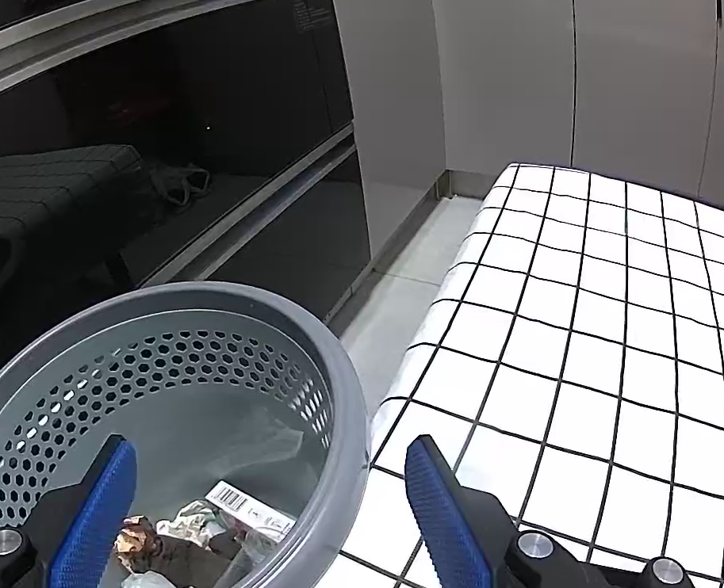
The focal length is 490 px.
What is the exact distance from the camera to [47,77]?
0.32 meters

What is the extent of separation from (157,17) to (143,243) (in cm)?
24.1

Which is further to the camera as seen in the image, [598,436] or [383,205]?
[383,205]

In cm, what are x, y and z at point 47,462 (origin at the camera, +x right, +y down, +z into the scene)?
(-23.5, 12.7, 29.6)

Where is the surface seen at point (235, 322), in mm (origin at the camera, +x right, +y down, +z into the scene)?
(-86, 20, 326)

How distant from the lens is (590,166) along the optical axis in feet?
3.66

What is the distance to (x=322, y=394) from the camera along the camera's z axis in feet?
0.92

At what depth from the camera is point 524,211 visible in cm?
41.8

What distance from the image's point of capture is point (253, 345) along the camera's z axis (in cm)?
33.2

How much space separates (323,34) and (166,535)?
694 millimetres

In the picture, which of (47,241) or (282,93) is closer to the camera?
(47,241)

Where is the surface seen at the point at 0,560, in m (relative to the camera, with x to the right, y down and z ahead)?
(-0.057, 0.043, 0.054)

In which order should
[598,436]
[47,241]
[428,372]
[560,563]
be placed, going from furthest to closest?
[47,241] > [428,372] > [598,436] > [560,563]

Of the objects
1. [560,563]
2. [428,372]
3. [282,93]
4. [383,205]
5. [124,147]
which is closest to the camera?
[560,563]

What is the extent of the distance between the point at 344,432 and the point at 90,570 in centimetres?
15.4

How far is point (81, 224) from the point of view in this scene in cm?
38.6

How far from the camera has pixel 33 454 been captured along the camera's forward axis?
28.6 cm

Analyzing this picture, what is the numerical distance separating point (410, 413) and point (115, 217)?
1.110 ft

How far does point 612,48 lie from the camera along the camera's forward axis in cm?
91.3

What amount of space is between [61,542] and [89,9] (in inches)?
17.34

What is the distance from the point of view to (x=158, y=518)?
15.79 inches

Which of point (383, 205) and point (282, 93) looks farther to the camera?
point (383, 205)

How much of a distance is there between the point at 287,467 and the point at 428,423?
20.9cm
